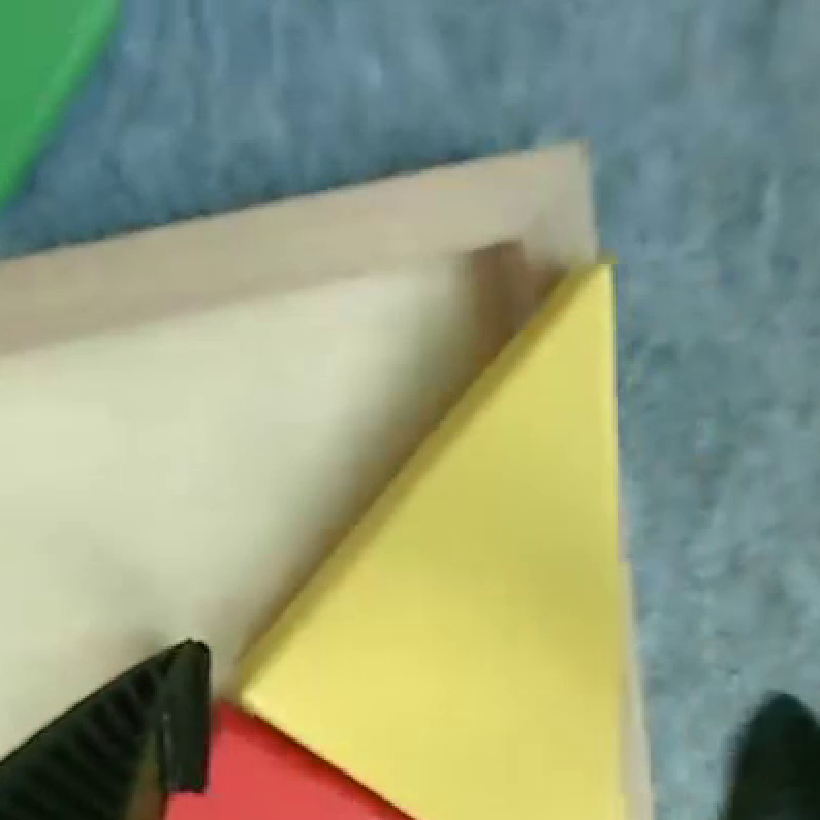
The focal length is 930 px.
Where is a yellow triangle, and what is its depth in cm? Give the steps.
Position in the image: (449, 659)
Edges: (287, 609), (624, 607)
Apparent span = √((624 - 287)² + (609 - 607)²) = 337 px
Real span ≈ 4.4 cm
Depth = focal length × real span / apparent span = 930 × 4.4 / 337 = 12.1 cm
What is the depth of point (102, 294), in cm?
10.4
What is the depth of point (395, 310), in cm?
11.6
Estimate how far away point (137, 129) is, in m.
0.108
